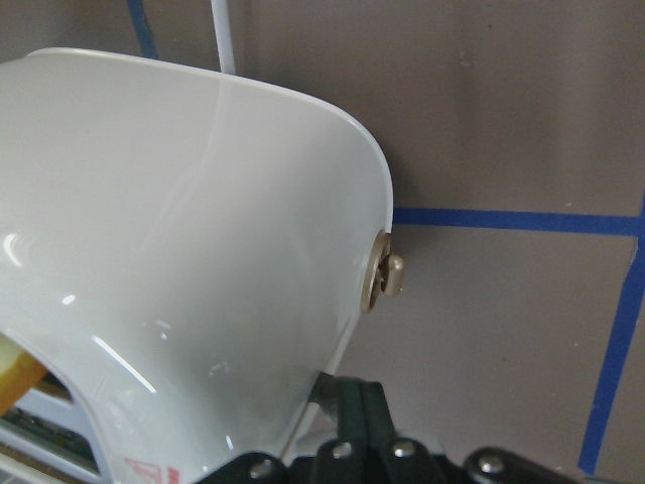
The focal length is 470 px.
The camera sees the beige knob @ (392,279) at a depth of 7.6in.
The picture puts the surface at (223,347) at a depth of 4.8in.
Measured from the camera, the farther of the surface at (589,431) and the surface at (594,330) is the surface at (589,431).
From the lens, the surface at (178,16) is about 9.2in away.
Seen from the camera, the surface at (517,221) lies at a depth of 9.1in.
